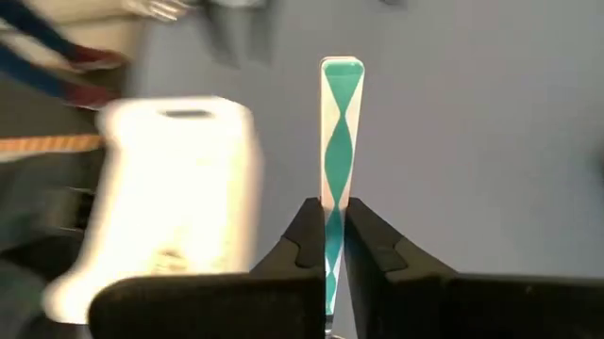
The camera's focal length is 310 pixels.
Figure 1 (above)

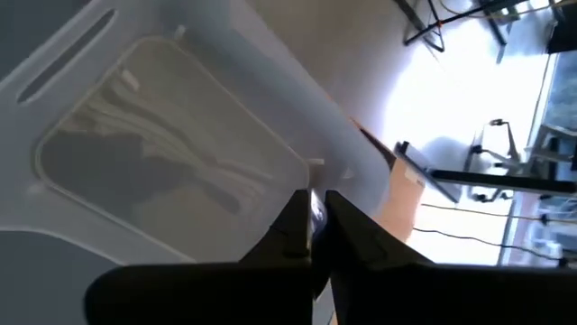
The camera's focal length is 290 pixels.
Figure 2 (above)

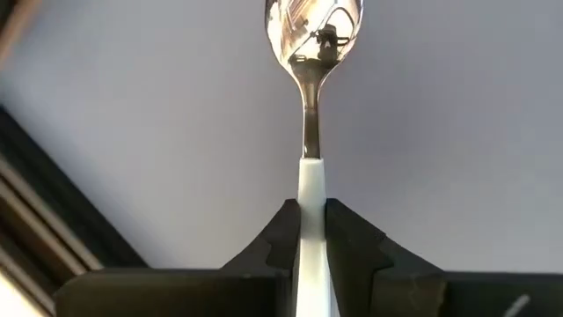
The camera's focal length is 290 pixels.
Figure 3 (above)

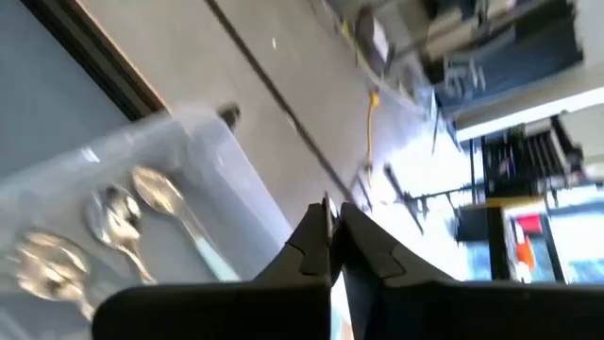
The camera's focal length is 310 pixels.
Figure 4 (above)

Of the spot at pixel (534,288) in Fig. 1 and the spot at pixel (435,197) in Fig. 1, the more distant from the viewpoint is the spot at pixel (435,197) in Fig. 1.
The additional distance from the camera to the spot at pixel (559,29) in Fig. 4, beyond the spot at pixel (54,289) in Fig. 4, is 265.9 cm.
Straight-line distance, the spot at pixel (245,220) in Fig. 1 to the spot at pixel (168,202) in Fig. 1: 9.1 cm.
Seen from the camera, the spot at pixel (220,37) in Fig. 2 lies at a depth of 22.0 cm.
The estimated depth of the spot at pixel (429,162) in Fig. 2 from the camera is 167.7 cm.
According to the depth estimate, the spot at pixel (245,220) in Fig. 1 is 32.6 cm from the camera.
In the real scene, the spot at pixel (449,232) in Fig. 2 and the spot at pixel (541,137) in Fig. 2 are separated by 90.6 cm, point to point.
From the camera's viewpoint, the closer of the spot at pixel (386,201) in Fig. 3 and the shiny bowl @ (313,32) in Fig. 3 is the shiny bowl @ (313,32) in Fig. 3.
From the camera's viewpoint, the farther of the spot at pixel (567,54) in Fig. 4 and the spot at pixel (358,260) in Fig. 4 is the spot at pixel (567,54) in Fig. 4.
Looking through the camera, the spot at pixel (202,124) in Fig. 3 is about 12.1 cm away.
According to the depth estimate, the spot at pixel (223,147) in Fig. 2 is 22.6 cm from the camera.
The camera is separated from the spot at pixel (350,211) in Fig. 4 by 9.6 cm.
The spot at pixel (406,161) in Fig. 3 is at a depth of 10.7 cm.
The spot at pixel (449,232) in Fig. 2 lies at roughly 180.7 cm from the camera.
